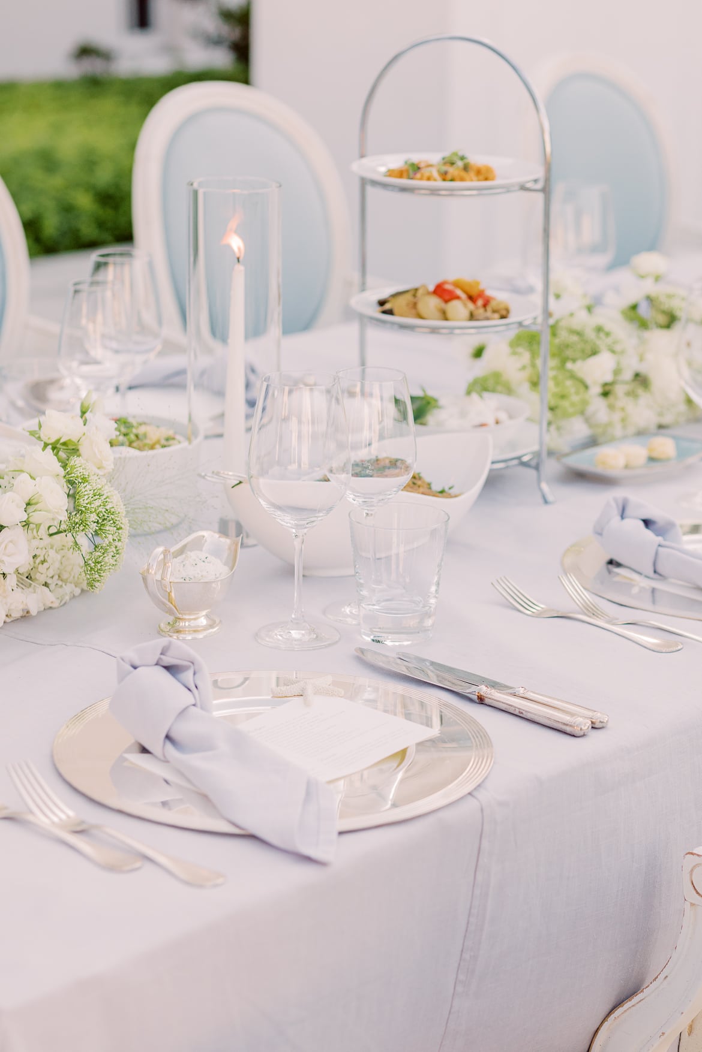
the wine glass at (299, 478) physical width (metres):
0.08
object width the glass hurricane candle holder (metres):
0.09
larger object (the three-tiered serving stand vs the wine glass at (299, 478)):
three-tiered serving stand
